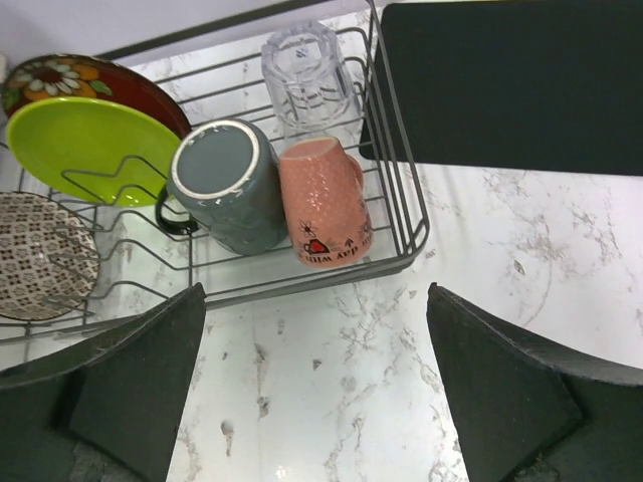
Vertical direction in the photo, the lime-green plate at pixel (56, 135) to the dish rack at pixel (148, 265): down.
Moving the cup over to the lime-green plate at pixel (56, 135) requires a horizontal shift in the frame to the left.
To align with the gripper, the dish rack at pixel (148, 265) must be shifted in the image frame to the right.
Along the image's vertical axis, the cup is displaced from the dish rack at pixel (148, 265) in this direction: up.
